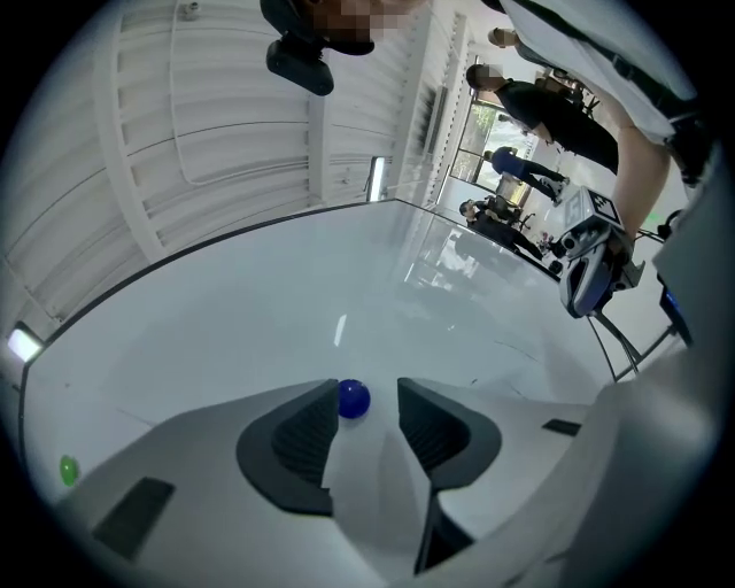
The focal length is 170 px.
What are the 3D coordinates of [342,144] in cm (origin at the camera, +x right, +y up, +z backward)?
(-28.4, 174.1, -167.2)

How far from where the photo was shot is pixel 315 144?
1343 millimetres

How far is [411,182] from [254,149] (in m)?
3.646

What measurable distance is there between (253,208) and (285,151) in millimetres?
604

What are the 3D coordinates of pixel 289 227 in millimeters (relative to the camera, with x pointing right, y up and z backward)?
(-144, 120, -300)

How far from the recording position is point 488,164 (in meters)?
4.273

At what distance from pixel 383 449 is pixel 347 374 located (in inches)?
2.66

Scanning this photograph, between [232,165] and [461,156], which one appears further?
[461,156]

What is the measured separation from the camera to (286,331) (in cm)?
15.9

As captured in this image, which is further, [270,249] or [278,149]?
[278,149]

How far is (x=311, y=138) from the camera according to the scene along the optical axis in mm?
1309

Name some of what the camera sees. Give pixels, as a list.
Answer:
- magnet (353, 399)

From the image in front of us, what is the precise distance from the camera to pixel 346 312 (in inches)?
7.36

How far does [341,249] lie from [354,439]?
0.794 feet

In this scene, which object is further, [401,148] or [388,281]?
[401,148]

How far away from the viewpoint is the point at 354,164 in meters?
2.034

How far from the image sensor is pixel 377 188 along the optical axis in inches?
81.13

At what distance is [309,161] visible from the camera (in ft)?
4.933
